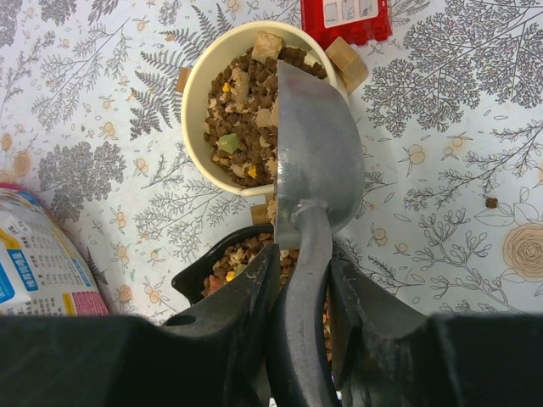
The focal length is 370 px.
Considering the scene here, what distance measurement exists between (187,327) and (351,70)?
23.5 centimetres

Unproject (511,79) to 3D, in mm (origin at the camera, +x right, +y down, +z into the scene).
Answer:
(170, -88, 245)

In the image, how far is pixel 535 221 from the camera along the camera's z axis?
0.238 m

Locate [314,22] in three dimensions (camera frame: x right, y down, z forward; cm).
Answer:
(3.4, -14.4, 29.0)

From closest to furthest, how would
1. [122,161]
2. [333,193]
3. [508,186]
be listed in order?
[333,193] → [508,186] → [122,161]

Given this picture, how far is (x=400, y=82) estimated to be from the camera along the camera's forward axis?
0.911ft

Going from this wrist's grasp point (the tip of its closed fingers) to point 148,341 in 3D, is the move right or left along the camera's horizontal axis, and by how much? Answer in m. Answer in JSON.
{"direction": "left", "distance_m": 0.025}

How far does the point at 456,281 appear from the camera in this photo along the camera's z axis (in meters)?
0.261

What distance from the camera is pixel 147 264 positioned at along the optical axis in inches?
15.08

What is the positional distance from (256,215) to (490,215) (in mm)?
172

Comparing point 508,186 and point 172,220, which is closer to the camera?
point 508,186

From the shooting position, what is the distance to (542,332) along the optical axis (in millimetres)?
31

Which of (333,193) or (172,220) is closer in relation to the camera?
(333,193)

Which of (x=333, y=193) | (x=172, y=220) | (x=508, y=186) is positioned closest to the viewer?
(x=333, y=193)

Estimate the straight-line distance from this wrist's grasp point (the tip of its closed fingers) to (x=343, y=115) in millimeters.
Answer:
63

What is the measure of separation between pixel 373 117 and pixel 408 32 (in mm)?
69

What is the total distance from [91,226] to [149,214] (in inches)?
3.25

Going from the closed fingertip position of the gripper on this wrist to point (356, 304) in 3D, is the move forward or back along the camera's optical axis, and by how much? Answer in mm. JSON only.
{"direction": "back", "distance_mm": 65}

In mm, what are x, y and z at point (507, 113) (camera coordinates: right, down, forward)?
(168, -64, 246)

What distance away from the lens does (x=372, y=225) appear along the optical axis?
0.287 m

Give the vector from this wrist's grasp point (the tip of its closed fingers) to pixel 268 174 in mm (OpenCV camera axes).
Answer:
(-15, -41, 116)

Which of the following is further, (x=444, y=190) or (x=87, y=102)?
(x=87, y=102)

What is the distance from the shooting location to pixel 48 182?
1.457 feet

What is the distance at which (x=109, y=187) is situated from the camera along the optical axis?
0.404m

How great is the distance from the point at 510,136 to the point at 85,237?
1.378 feet

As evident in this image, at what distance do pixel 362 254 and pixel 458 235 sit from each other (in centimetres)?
7.4

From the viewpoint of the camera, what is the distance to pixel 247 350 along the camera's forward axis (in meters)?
0.076
